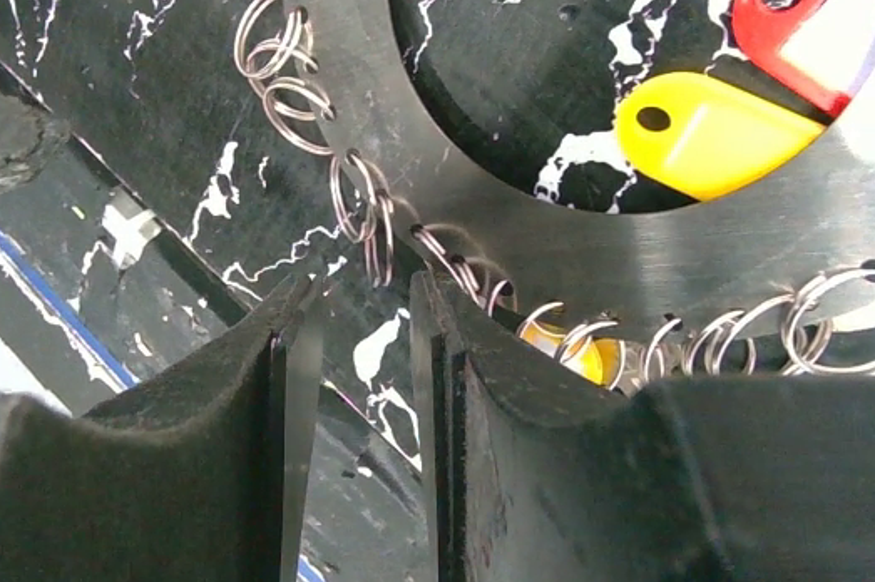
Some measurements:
Input: Sorting the red tag @ (820,47) and the yellow tag @ (701,136) by pixel row counted from the top, smallest first, which ends up first in the list: the yellow tag @ (701,136) or the red tag @ (820,47)?
A. the yellow tag
B. the red tag
Output: B.
Input: To drag a selection box from the center of the yellow tag @ (701,136) to the center of the red tag @ (820,47) in top-origin pixel coordinates, would the y displacement be negative or positive?
A. negative
B. positive
Output: A.
